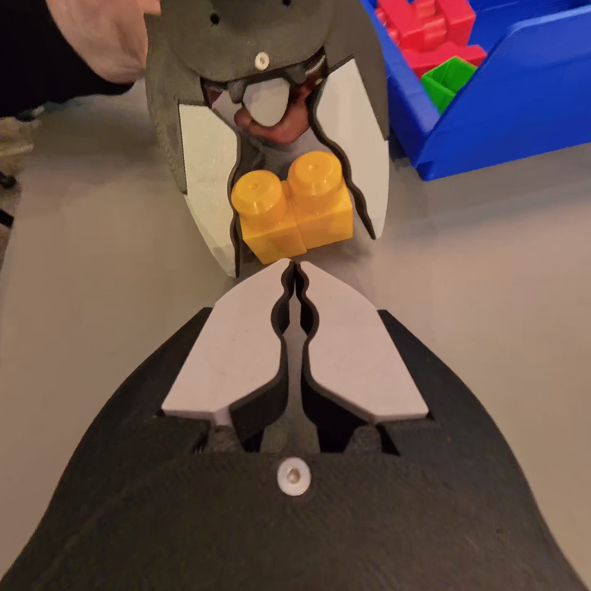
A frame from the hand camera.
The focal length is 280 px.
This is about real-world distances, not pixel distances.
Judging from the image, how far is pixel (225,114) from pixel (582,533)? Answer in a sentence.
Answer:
The Euclidean distance from pixel (225,114) to pixel (582,533) measures 347 millimeters.
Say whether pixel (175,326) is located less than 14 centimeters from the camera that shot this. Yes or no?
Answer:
no
